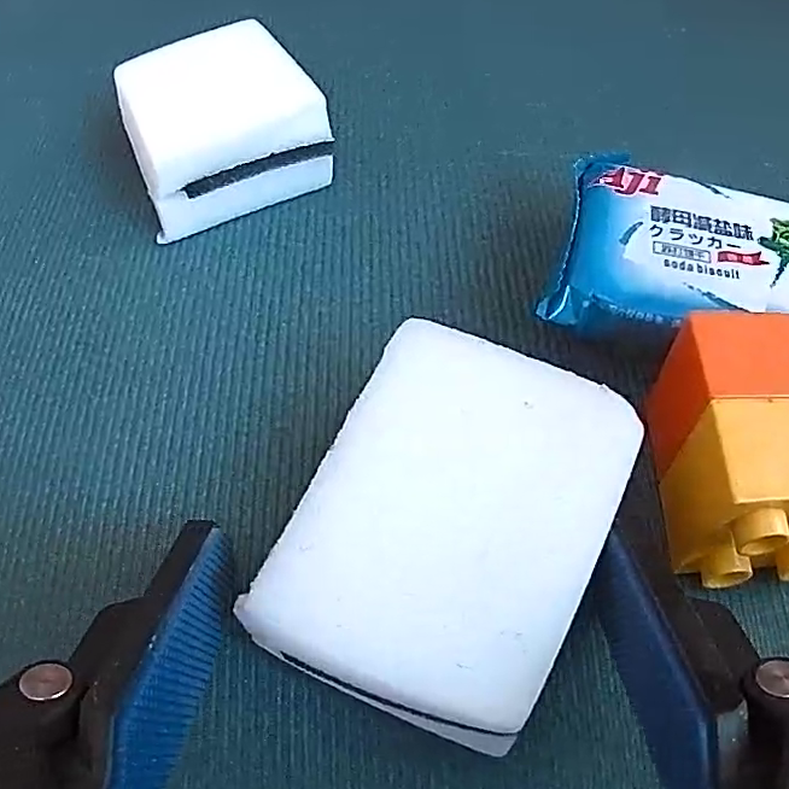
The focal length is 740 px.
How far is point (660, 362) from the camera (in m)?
0.157
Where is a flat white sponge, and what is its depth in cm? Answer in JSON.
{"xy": [445, 530], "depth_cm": 10.5}
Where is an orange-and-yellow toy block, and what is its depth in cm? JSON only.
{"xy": [771, 445], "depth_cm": 11.0}
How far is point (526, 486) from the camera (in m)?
0.109
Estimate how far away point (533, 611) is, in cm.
9.8
